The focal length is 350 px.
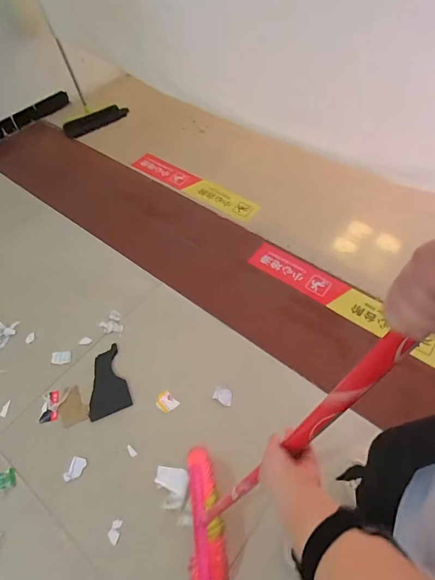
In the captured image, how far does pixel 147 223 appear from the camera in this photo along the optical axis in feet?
5.73

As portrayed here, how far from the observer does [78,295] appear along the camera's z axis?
1.32 metres

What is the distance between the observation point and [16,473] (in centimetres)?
104.7

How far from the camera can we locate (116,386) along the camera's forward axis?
1.18 meters

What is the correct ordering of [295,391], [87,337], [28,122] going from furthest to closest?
[28,122], [87,337], [295,391]

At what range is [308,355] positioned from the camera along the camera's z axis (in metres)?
1.23

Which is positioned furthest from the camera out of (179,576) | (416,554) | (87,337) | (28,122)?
(28,122)

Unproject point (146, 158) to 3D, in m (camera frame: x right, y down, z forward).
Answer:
(-0.375, -0.699, 1.857)

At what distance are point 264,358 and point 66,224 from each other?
106.7 cm

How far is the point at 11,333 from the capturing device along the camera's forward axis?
130.8 cm

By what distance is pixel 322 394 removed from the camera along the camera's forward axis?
1.14m

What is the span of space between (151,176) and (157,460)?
134.7 cm

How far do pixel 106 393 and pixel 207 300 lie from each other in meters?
0.49

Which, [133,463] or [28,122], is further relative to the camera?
[28,122]

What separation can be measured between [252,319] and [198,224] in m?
0.57

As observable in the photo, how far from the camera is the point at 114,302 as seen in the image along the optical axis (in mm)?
1336

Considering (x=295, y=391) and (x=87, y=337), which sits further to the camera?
(x=87, y=337)

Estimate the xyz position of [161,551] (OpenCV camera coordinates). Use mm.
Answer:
(-155, 718, 959)

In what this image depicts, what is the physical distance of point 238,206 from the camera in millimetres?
1665

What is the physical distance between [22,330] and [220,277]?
0.78 meters

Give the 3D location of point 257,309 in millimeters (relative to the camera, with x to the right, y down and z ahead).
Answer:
(152, 76, 1344)

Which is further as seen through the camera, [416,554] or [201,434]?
[201,434]

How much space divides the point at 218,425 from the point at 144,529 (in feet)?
1.13
